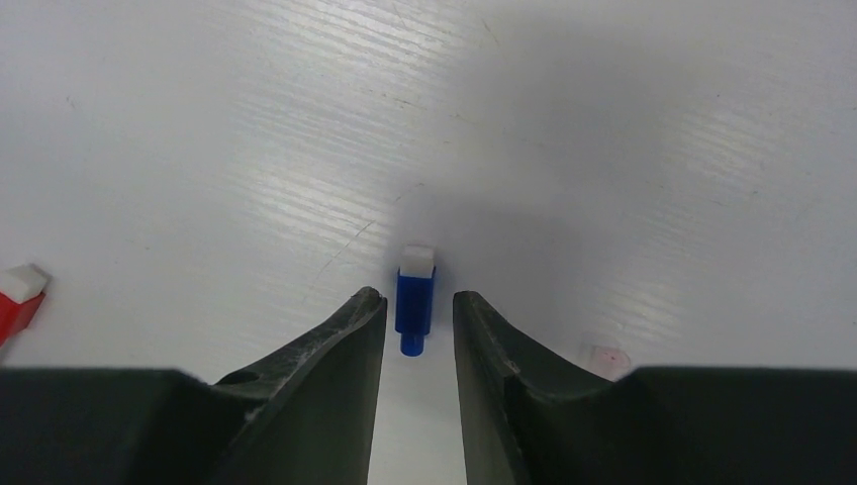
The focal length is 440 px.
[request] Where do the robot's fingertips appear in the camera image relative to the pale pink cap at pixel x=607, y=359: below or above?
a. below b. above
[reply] b
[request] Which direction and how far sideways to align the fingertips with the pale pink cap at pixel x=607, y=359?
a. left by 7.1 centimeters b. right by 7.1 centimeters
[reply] b
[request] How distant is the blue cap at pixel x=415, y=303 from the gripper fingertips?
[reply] 0.6 centimeters
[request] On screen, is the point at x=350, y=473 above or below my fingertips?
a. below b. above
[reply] a
